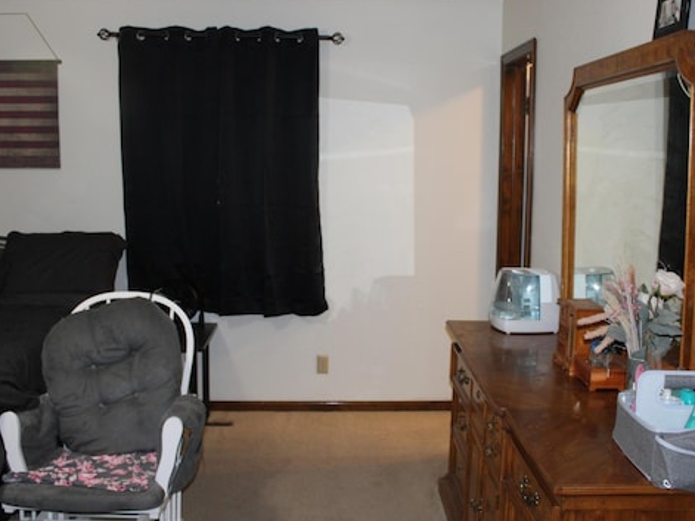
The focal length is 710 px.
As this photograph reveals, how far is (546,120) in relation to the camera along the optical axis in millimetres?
3236

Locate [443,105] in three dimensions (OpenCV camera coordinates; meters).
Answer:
(0.55, -0.89, 4.02)

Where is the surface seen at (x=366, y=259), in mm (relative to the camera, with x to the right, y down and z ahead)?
(113, -9, 4124)

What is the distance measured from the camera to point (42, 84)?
4.03 m

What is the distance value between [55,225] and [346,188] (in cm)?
171

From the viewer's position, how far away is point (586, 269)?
2.58 metres

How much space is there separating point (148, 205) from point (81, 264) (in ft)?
1.59

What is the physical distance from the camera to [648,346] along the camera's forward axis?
193cm

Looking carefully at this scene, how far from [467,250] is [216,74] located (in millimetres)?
1730

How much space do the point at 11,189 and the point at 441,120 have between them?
2520 millimetres

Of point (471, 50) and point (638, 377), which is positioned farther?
point (471, 50)

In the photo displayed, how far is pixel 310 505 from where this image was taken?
307cm

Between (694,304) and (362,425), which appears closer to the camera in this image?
(694,304)

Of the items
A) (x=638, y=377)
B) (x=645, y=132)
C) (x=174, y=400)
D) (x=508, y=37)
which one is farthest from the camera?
(x=508, y=37)

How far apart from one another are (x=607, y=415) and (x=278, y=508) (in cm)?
166

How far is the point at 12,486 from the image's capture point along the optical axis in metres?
2.26

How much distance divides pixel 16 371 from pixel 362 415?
203 centimetres

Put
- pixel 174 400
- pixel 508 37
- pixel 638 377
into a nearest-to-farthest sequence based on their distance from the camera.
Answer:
1. pixel 638 377
2. pixel 174 400
3. pixel 508 37

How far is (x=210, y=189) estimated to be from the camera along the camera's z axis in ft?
12.9

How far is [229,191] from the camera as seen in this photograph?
392 centimetres

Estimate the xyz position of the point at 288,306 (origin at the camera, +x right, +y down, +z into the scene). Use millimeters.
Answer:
(-336, 261, 4034)

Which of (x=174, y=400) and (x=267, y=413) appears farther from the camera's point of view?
(x=267, y=413)

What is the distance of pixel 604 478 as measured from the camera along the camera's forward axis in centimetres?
149
